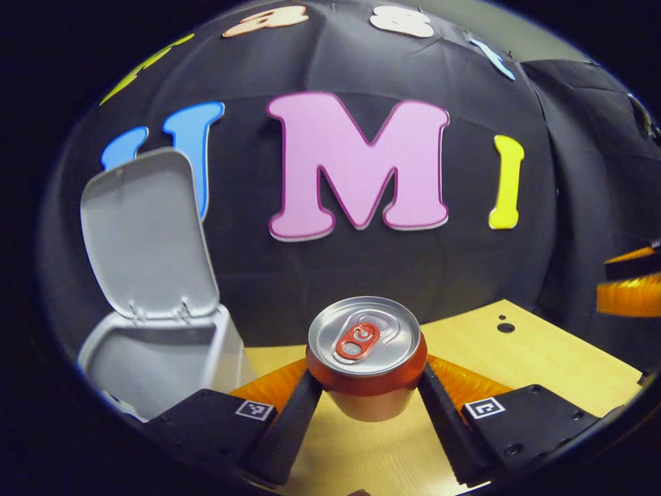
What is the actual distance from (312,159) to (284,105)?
134 millimetres

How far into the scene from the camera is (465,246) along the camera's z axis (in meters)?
0.455

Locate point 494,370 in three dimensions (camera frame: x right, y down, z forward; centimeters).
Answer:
(34.4, 30.9, 31.1)

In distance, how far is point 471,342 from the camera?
427 millimetres

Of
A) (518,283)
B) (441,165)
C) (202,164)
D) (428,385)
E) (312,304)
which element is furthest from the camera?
(518,283)

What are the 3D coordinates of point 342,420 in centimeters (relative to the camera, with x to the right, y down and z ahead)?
(0.2, 35.1, 28.1)

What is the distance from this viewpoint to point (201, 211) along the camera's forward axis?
1.127ft

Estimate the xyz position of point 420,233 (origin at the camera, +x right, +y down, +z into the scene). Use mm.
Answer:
(186, -36, 430)

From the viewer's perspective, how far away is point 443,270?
476 millimetres

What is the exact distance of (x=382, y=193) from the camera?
0.386 meters

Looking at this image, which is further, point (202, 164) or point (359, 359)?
point (202, 164)

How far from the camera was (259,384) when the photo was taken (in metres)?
0.096

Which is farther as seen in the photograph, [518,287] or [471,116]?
[518,287]

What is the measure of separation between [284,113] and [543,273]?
102.8 centimetres

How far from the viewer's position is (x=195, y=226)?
189mm

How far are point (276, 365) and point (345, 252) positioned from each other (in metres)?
0.353

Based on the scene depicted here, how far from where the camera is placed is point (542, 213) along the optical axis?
47.2 cm

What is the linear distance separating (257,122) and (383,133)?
230 mm

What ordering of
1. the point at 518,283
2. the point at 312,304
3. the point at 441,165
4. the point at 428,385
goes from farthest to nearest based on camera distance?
the point at 518,283 > the point at 312,304 > the point at 441,165 > the point at 428,385

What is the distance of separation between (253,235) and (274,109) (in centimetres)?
25.9

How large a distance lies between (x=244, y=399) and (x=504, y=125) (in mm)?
741

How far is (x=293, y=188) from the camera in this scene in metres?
0.362

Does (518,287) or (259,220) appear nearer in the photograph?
(259,220)
